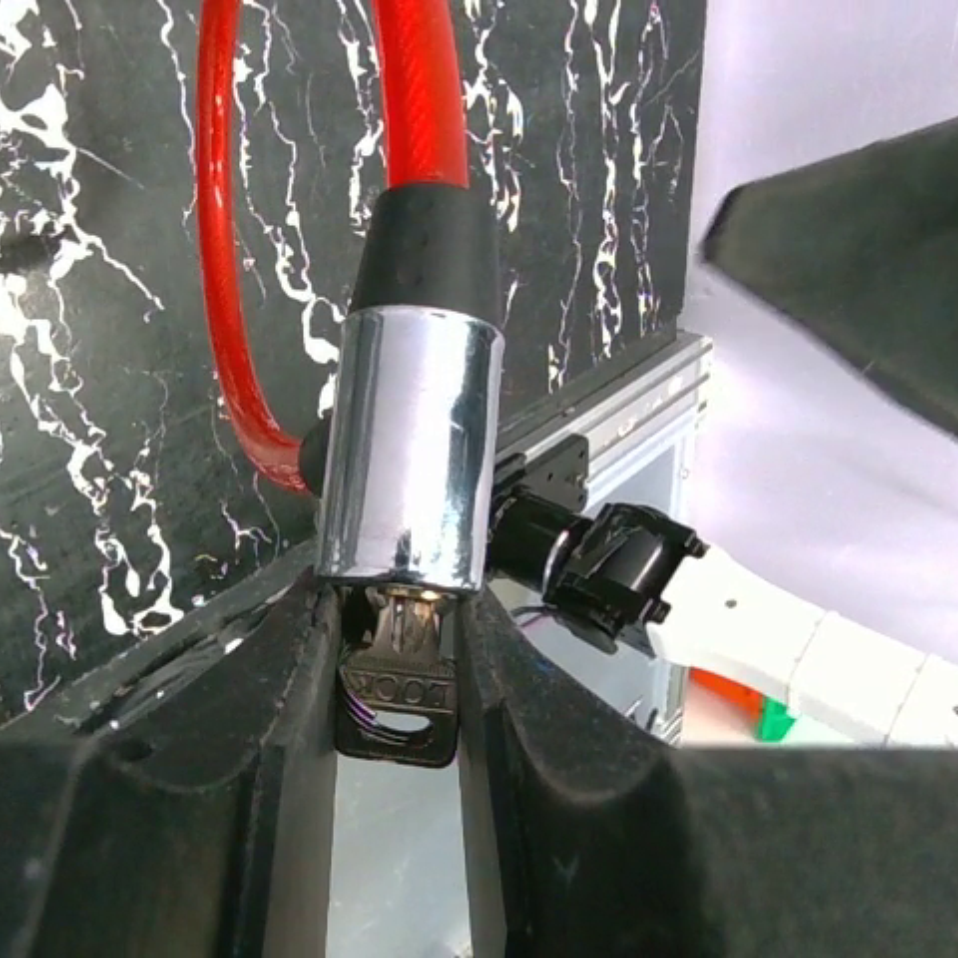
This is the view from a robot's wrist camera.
Input: Across, is the chrome cylinder bigger than 13 mm?
a) Yes b) No
Output: a)
Input: Figure out the length of the chrome cylinder.
a) 83 mm b) 39 mm
Output: b)
Input: What's the depth of the chrome cylinder in this frame?
a) 66 mm b) 119 mm
Output: b)
